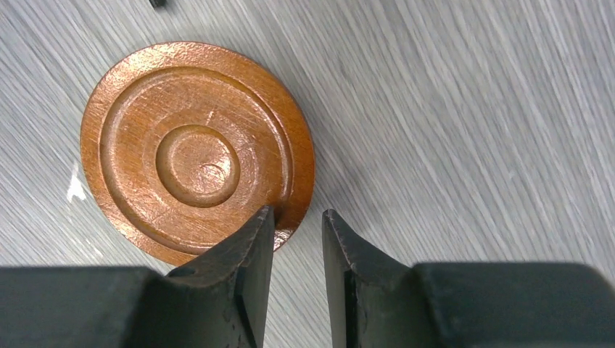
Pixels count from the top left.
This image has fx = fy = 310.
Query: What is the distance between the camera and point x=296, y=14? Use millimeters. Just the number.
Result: 131
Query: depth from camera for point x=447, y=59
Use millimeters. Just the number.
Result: 133
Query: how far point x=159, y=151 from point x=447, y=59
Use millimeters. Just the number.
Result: 135
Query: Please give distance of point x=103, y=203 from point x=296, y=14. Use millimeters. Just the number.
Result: 128
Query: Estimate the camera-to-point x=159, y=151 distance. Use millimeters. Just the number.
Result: 146
